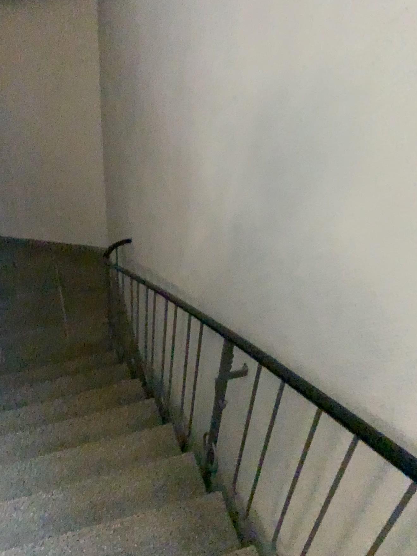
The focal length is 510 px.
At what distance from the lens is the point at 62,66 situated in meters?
4.51

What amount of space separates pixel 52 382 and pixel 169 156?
195 centimetres

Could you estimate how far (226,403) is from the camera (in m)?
2.30

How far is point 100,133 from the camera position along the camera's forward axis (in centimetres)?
494

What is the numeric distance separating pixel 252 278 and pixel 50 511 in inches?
54.1

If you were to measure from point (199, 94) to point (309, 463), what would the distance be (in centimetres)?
150

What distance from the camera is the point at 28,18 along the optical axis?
428cm

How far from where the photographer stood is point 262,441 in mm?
1897

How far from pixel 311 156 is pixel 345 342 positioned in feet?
1.64

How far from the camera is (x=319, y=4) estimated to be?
1.22 metres

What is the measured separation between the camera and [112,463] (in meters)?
2.55

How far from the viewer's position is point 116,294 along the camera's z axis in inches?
159

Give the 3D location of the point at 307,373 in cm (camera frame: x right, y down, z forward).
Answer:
(30, 29, 156)

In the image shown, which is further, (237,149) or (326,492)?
(237,149)

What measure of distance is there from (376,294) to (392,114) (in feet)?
1.31

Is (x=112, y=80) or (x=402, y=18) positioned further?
(x=112, y=80)

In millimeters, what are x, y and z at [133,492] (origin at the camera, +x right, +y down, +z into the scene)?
(-338, 964, 2299)

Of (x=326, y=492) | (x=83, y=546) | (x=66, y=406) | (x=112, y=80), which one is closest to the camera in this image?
(x=326, y=492)

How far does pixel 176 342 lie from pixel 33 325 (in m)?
2.25

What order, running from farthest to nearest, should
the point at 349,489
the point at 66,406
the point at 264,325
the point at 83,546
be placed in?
the point at 66,406
the point at 83,546
the point at 264,325
the point at 349,489

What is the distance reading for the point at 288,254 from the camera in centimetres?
157

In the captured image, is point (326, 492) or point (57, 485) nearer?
point (326, 492)

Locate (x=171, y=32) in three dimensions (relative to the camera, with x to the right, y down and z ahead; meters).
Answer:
(-0.18, -1.17, 2.39)
